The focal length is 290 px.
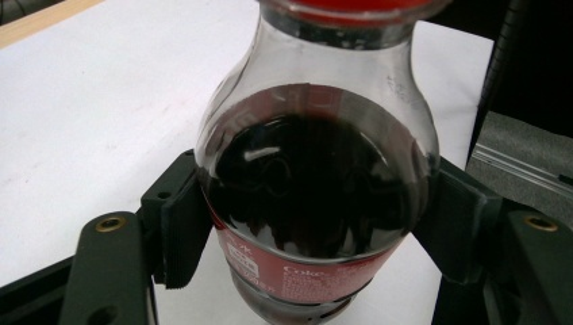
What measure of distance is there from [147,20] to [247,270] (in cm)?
40.3

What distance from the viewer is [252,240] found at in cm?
7.3

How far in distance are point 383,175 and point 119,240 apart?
0.06 m

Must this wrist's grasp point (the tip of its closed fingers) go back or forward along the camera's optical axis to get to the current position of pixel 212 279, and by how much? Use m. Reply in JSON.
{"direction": "forward", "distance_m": 0.078}

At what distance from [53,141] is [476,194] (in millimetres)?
307

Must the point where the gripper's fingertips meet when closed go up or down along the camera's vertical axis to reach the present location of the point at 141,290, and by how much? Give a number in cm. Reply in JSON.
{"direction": "down", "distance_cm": 1.7}

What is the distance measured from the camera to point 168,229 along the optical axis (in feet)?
0.24

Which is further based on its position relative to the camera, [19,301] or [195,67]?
[195,67]

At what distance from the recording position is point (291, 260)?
7.2cm

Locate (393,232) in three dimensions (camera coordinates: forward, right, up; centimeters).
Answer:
(7.3, 2.7, -1.8)

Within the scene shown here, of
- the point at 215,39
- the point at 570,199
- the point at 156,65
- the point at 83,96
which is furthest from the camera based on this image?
the point at 570,199

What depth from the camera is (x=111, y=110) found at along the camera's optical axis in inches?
10.95

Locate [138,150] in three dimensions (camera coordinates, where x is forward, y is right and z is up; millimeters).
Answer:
(250, -126, 9)

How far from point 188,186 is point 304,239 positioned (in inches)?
1.42

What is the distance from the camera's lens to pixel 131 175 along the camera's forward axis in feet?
0.77

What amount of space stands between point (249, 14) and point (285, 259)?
16.11 inches

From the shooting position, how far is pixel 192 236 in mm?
84

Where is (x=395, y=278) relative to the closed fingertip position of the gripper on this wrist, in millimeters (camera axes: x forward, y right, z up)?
(82, 63, -71)

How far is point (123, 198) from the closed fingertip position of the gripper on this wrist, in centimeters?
17.4

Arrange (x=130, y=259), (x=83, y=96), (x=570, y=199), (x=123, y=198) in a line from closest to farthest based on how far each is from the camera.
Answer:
(x=130, y=259)
(x=123, y=198)
(x=83, y=96)
(x=570, y=199)

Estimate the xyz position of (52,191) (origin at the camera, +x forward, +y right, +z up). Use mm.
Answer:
(222, -179, -23)

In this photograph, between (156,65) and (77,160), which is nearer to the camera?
(77,160)

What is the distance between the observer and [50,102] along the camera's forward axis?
28.0 cm

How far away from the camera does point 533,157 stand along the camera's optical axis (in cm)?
108.5

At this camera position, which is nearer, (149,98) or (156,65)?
(149,98)

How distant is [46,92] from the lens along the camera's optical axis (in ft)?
0.94

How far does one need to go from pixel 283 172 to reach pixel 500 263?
56mm
